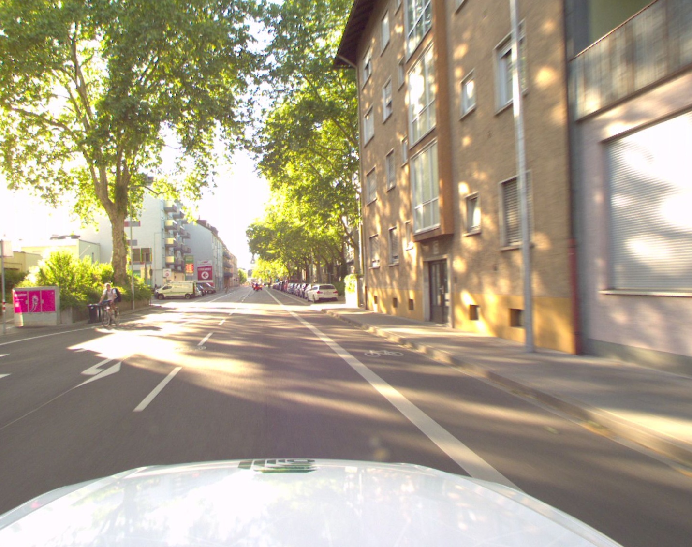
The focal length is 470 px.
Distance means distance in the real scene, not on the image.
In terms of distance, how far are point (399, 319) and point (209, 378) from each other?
970 centimetres

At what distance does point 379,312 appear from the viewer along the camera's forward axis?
20024 millimetres

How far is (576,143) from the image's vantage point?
28.5 feet

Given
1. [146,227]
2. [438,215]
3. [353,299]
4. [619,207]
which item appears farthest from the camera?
[146,227]

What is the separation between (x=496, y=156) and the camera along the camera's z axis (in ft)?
36.6

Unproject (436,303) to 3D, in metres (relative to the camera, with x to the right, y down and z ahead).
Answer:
(2.64, 0.91, 15.11)

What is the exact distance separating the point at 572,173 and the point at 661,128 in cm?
153

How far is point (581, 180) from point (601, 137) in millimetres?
709

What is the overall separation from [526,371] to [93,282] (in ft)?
77.8

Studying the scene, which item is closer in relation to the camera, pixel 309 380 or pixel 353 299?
pixel 309 380

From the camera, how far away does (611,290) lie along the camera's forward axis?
317 inches

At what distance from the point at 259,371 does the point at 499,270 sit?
6.11 meters

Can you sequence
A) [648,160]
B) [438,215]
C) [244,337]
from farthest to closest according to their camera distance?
[438,215] > [244,337] > [648,160]

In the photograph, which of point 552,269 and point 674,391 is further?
point 552,269

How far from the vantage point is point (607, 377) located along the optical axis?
6661mm

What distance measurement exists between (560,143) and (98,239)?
6913cm

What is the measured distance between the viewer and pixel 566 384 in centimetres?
631

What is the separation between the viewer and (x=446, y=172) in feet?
44.1

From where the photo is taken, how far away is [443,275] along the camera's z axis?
1494cm

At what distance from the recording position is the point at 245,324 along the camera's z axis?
52.8ft

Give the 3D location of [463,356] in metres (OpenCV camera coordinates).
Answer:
(1.96, 1.43, 8.60)

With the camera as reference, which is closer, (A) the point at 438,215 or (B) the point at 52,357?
(B) the point at 52,357

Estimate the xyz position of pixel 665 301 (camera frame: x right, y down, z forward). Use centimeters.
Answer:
(423, 38, 718)
